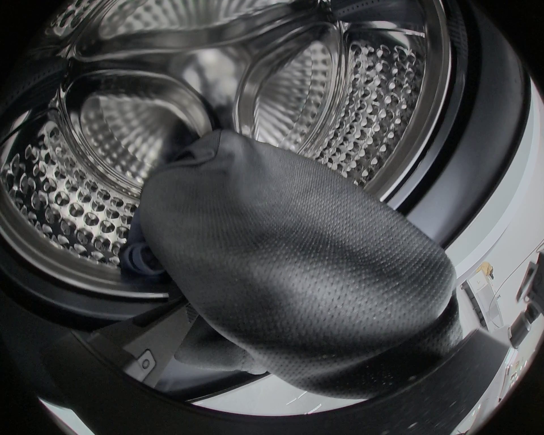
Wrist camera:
### Which one is farther, camera-wise: the point at (246, 121) or the point at (241, 100)?
Seen from the camera, of the point at (246, 121) and the point at (241, 100) the further one is the point at (246, 121).

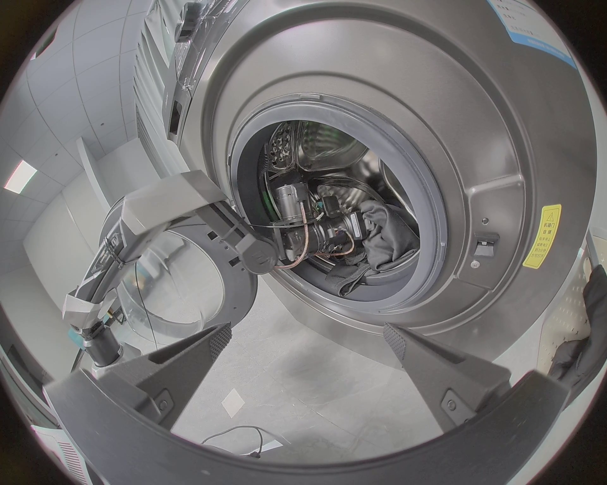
### Which one is farther, camera-wise: the point at (347, 356) or the door at (189, 297)?
Seen from the camera, of the point at (347, 356) and the door at (189, 297) the further one is the point at (347, 356).

